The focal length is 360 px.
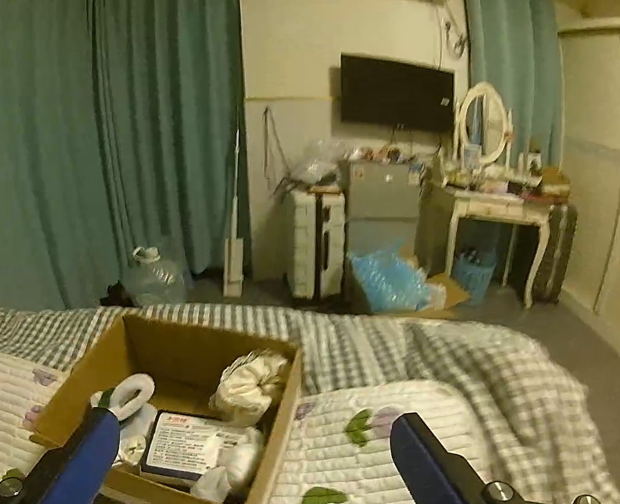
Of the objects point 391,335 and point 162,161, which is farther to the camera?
point 162,161

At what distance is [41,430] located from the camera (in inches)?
9.49

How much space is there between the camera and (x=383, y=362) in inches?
19.55

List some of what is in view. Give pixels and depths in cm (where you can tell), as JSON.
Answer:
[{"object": "open cardboard box", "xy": [192, 500], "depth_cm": 21.2}, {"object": "green band", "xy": [134, 391]}, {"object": "white sock", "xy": [239, 459], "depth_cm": 26.3}, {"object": "flat printed packet", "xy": [184, 441], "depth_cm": 29.2}]

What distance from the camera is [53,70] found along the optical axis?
133.0cm

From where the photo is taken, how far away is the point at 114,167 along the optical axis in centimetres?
200.2

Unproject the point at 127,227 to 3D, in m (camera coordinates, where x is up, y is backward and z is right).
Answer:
(0.192, -2.158, -1.175)

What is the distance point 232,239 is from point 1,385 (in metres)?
1.83

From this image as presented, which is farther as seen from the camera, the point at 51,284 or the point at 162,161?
the point at 162,161

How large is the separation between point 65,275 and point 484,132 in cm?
262.2

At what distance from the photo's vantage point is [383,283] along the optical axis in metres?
1.61

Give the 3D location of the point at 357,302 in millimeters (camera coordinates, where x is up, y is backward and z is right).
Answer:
(-241, -1764, 237)

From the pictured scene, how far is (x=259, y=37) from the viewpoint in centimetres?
190.8

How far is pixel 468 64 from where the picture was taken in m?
2.03

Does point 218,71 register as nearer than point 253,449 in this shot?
No

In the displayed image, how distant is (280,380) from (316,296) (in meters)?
1.66

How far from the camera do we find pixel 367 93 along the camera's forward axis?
1998 millimetres

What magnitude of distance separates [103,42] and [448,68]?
215.5cm
